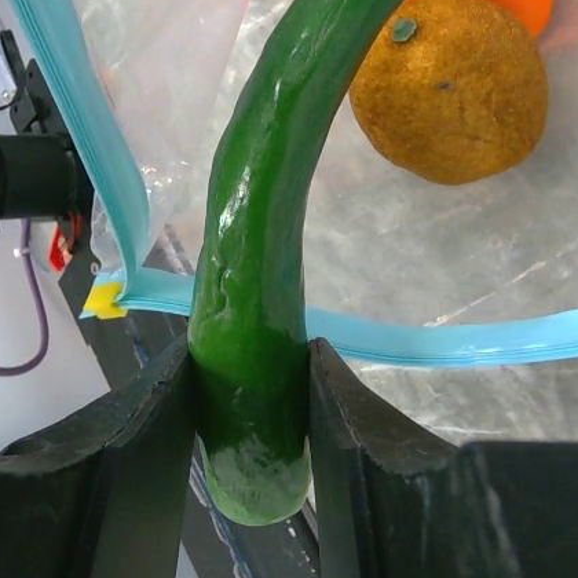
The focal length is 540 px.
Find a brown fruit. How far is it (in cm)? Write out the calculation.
Pixel: (449, 102)
Edges: (415, 172), (499, 5)
Apparent size = sqrt((499 - 415)**2 + (172 - 5)**2) = 187 px
Real size ~ 5.3 cm
Depth = focal length * real size / apparent size = 540 * 5.3 / 187 = 15.3 cm
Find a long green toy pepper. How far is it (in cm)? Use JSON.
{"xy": [248, 336], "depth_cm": 11.8}
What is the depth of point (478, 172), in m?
0.18
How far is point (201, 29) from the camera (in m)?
0.32
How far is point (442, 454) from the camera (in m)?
0.07
